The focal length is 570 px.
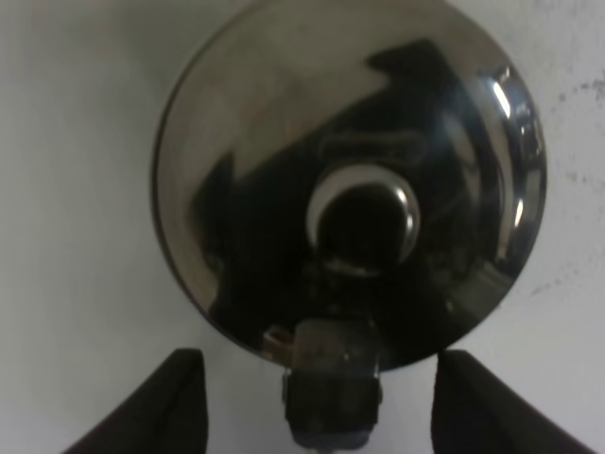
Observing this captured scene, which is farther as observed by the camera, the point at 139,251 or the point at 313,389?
the point at 139,251

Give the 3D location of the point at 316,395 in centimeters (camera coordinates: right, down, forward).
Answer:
(0.3, 3.3, 11.1)

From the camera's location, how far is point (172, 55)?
192 mm

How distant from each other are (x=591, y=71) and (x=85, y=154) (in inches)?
6.71

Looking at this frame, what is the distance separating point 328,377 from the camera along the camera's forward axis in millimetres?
111

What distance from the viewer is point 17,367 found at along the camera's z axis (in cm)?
22.2

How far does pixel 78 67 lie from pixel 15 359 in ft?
0.37

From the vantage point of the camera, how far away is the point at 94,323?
0.708 feet

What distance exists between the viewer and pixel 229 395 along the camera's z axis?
0.719 feet

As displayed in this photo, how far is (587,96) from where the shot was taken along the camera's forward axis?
188 mm

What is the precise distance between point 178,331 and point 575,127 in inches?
6.11

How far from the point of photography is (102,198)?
205mm

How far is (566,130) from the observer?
0.626ft

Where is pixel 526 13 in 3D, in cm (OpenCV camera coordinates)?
(7.1, -6.7, 18.4)

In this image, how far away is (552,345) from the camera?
0.680ft

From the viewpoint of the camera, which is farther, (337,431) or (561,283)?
(561,283)

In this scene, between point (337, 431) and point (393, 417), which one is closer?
point (337, 431)

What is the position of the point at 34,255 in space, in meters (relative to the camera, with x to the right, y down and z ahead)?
(-0.097, 0.011, 0.211)

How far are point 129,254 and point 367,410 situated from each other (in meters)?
0.13

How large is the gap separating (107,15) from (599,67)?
0.525 ft
